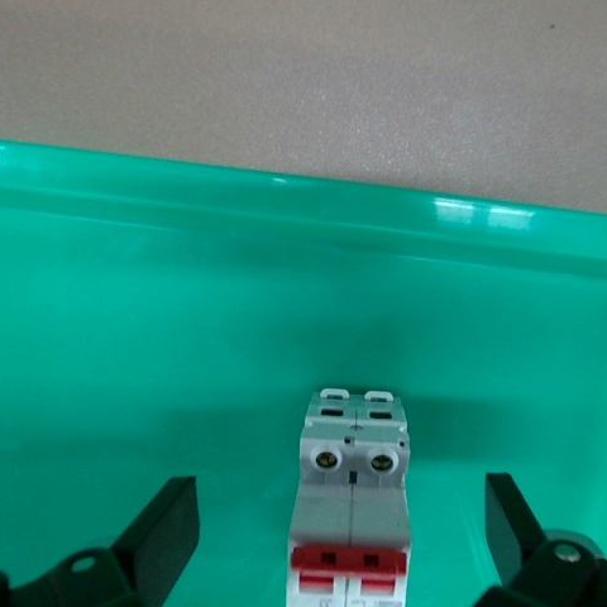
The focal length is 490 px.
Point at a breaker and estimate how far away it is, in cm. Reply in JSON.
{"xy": [349, 534], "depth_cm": 13.8}
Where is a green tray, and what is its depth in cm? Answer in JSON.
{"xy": [163, 309], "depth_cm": 18.7}
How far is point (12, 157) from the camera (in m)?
0.148
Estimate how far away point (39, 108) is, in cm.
17.0
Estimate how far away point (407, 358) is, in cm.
19.4
